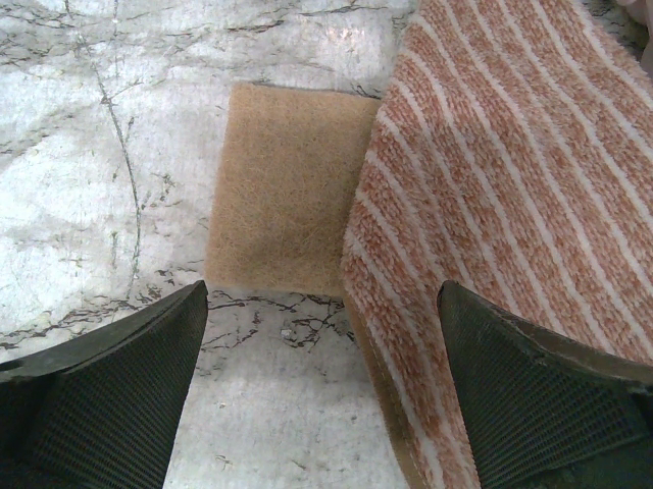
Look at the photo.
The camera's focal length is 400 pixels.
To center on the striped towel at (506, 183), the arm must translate right.
